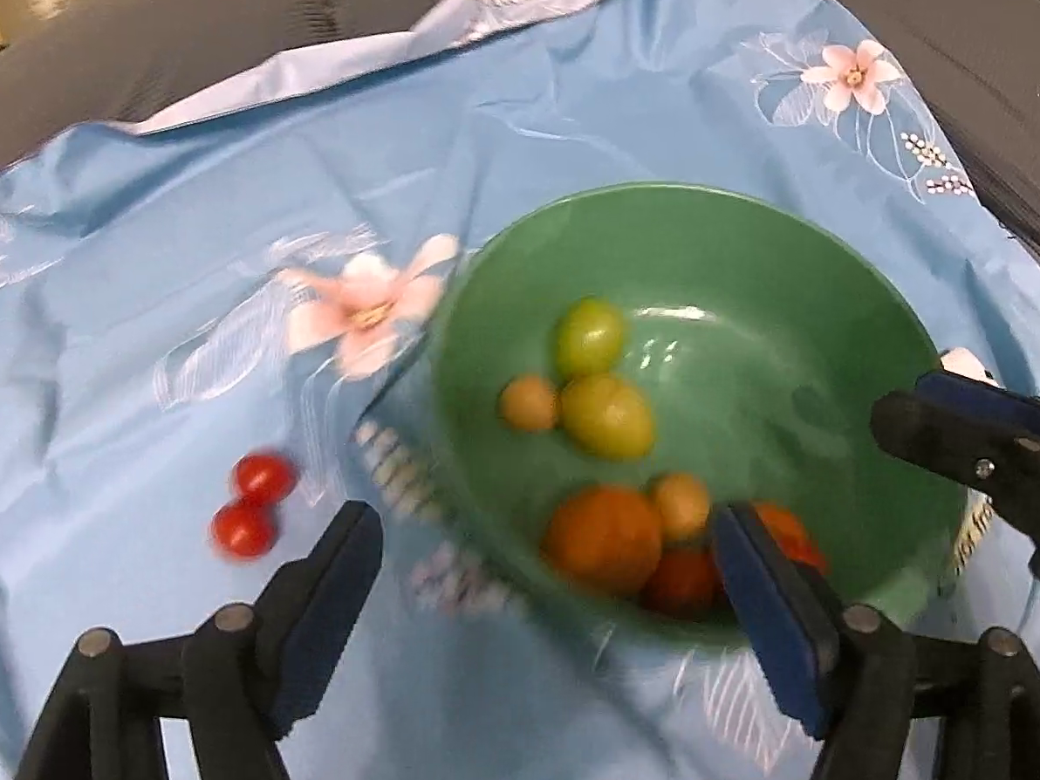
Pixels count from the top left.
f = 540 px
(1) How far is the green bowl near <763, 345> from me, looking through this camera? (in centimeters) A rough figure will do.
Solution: Around 27 cm.
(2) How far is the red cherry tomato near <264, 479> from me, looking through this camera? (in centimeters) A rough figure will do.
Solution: Around 21 cm.
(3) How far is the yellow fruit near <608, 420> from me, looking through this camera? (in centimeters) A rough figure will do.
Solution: Around 22 cm.
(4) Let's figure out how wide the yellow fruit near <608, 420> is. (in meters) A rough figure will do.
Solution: Looks like 0.04 m.
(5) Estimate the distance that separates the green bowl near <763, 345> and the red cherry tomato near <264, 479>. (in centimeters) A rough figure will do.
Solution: They're about 25 cm apart.
